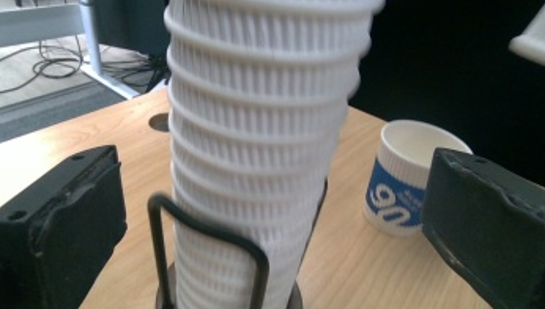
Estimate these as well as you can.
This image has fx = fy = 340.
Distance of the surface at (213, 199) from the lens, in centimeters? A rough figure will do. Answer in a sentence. The surface at (213, 199) lies at roughly 14cm from the camera.
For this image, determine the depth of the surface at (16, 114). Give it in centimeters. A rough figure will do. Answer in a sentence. The distance between the lens and the surface at (16, 114) is 147cm.
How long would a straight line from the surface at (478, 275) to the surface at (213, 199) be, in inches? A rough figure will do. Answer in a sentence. The distance from the surface at (478, 275) to the surface at (213, 199) is 4in.
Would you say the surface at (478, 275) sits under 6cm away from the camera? No
